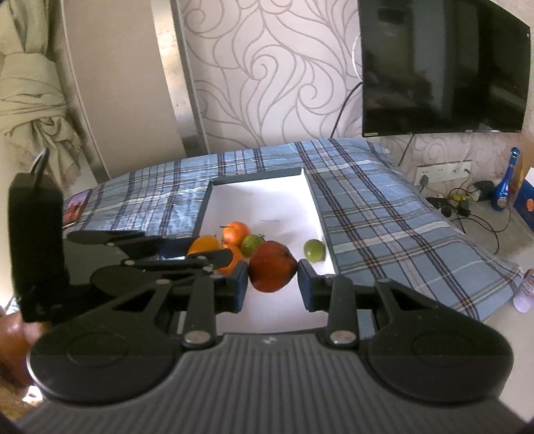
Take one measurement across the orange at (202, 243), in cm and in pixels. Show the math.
Physical size ≈ 2.9 cm
Edge pixels: (190, 246), (219, 241)
Size in the image = √((219 - 190)² + (246 - 241)²) = 29 px
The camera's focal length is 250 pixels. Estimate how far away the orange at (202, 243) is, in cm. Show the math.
Distance = focal length × physical size / size in the image = 250 × 2.9 / 29 = 25.0 cm
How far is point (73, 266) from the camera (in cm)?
11.6
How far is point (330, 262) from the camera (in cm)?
26.9
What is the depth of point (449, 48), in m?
0.484
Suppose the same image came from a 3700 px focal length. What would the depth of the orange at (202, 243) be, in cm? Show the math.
Distance = focal length × physical size / size in the image = 3700 × 2.9 / 29 = 370.0 cm
